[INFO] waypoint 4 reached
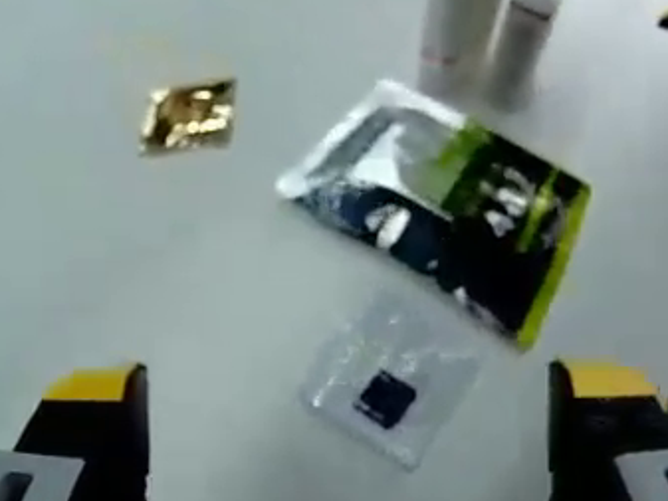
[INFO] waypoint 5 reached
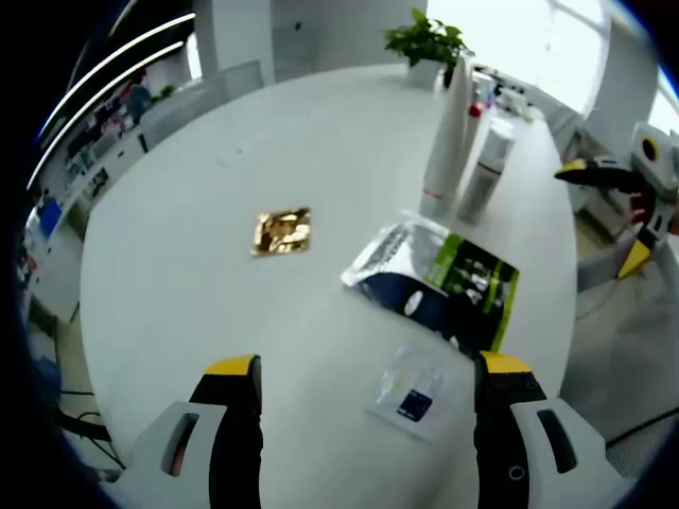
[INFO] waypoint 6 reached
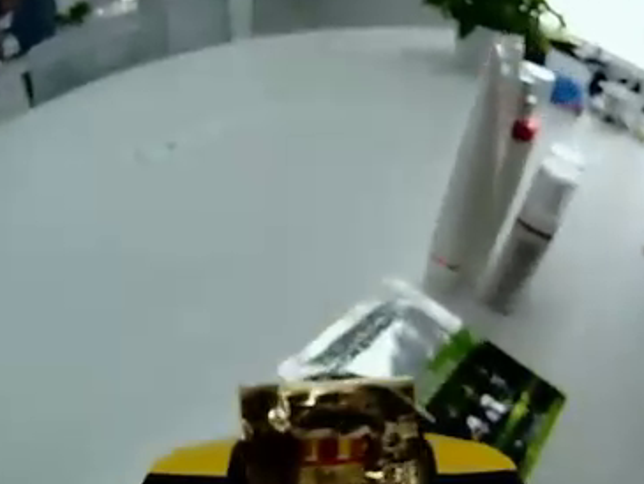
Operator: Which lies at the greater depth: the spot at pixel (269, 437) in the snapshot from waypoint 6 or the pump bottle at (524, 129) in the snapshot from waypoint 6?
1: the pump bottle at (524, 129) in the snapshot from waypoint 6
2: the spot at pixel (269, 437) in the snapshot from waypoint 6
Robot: 1
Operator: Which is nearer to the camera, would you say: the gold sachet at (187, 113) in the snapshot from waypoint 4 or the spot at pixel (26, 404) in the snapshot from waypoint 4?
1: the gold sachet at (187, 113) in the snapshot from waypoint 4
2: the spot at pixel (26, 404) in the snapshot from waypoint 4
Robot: 2
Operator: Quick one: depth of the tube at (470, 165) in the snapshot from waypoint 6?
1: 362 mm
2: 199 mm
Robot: 2
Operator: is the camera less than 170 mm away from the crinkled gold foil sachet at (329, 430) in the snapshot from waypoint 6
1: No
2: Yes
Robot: 2
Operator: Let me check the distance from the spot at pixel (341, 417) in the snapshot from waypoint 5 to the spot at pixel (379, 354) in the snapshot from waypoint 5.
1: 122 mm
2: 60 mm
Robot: 2
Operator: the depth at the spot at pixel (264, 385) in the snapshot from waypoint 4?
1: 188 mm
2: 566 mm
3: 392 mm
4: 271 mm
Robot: 1
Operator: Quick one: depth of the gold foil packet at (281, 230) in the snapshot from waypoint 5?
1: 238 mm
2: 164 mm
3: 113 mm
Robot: 1
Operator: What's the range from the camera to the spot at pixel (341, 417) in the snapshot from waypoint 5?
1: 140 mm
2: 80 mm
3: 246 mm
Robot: 1
